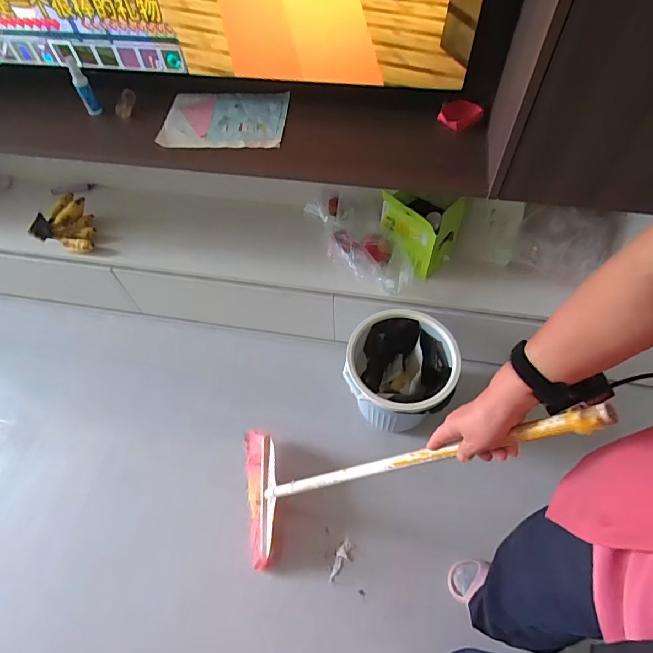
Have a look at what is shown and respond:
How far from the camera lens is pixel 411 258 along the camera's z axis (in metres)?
1.06

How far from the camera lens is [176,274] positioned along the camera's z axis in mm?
1177

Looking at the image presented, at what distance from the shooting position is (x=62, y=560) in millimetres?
1111

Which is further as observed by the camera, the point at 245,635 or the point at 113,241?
the point at 113,241

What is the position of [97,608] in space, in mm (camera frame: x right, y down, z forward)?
(-553, 681, 1028)

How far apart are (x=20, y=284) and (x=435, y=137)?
1343 millimetres

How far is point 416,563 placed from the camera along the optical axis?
3.458 feet

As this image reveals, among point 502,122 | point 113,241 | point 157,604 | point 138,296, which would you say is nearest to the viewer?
point 502,122

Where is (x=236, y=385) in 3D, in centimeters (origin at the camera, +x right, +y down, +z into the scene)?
(-29.9, 19.8, 141.9)

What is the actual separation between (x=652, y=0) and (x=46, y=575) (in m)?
1.64

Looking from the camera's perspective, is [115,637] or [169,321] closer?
[115,637]

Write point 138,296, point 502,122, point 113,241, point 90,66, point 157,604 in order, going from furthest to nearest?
point 138,296
point 113,241
point 157,604
point 90,66
point 502,122

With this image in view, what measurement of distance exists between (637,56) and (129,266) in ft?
3.81

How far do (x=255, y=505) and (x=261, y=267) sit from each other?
1.955 feet

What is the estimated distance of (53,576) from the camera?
1.10 meters

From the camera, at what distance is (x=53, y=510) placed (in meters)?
1.20

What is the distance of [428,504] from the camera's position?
1.13 meters

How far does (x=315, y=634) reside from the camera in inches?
38.77

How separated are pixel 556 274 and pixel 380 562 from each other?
820 millimetres

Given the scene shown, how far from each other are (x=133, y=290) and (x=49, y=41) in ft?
2.15

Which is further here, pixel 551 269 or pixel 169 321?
pixel 169 321

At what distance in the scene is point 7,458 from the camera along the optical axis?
1.30 meters

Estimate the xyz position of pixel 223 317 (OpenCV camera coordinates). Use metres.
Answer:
(-0.321, -0.027, 1.329)
